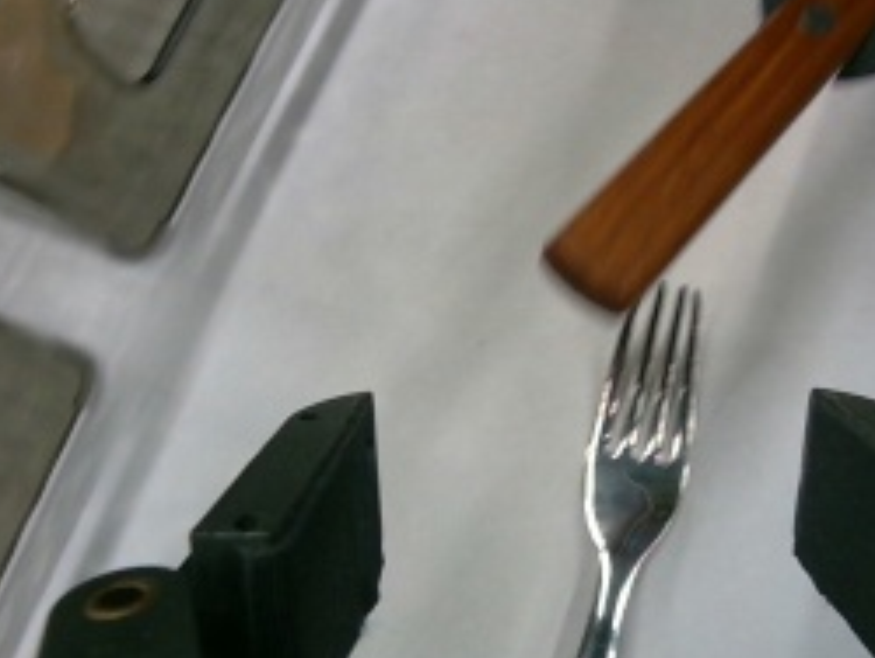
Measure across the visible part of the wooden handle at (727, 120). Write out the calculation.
Actual span ≈ 1.4 cm
Edge pixels: (697, 91), (762, 154)
Span in the image = √((762 - 697)² + (154 - 91)²) = 91 px
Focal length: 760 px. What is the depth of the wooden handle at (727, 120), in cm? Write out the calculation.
Depth = focal length × actual span / span in the image = 760 × 1.4 / 91 = 11.7 cm
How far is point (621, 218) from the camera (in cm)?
11.0
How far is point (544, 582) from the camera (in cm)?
18.2
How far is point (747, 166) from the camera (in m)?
0.115
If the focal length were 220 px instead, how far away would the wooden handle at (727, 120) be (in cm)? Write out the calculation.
Depth = focal length × actual span / span in the image = 220 × 1.4 / 91 = 3.4 cm
